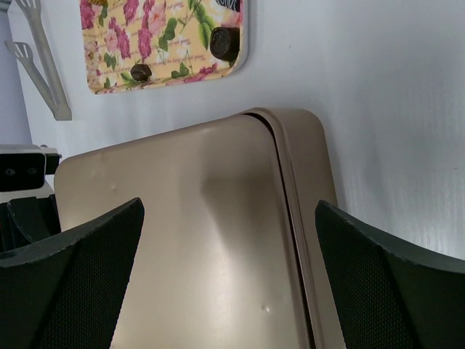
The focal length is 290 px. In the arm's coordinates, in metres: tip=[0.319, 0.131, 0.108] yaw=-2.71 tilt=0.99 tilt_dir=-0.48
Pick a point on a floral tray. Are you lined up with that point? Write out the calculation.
Floral tray: pixel (162, 34)
Where the gripper would land, going straight down: (228, 208)
Gap right in the picture ≈ -0.174 m
Gap up in the picture ≈ 0.141 m
Picture right, in the arm's axes = (cos(yaw), sin(yaw)) = (cos(-2.71), sin(-2.71)) = (-0.908, -0.418)
Picture up, in the arm's axes = (-sin(yaw), cos(yaw)) = (0.418, -0.908)
Move = gap right · picture right + gap up · picture up = -0.174 · (-0.908, -0.418) + 0.141 · (0.418, -0.908) = (0.217, -0.055) m
Goal = tip + move = (0.319, 0.131) + (0.217, -0.055) = (0.536, 0.076) m
Length of the move = √(0.217² + (-0.055)²) = 0.224 m
Lined up (within 0.02 m)? 0.224 ≥ 0.02, so no
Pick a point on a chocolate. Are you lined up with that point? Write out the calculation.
Chocolate: pixel (141, 73)
Where the gripper would land, going straight down: (228, 208)
Gap right in the picture ≈ -0.208 m
Gap up in the picture ≈ 0.105 m
Picture right, in the arm's axes = (cos(yaw), sin(yaw)) = (cos(-2.71), sin(-2.71)) = (-0.908, -0.418)
Picture up, in the arm's axes = (-sin(yaw), cos(yaw)) = (0.418, -0.908)
Move = gap right · picture right + gap up · picture up = -0.208 · (-0.908, -0.418) + 0.105 · (0.418, -0.908) = (0.233, -0.008) m
Goal = tip + move = (0.319, 0.131) + (0.233, -0.008) = (0.552, 0.123) m
Length of the move = √(0.233² + (-0.008)²) = 0.233 m
Lined up (within 0.02 m)? 0.233 ≥ 0.02, so no
